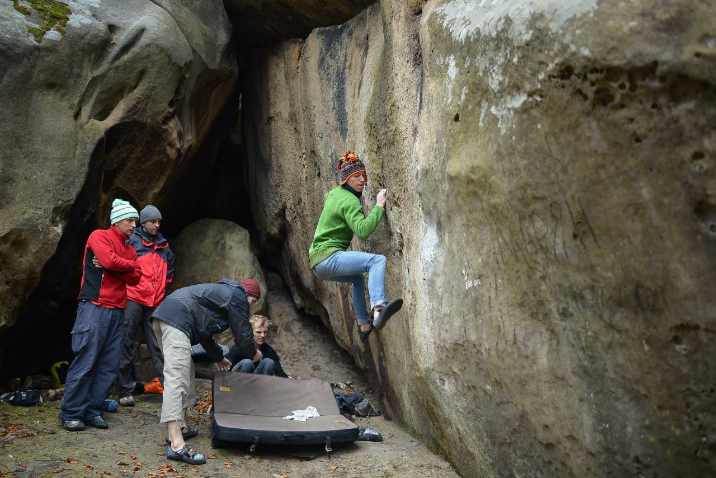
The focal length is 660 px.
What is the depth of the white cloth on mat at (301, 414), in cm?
607.0
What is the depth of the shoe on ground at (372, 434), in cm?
598.8
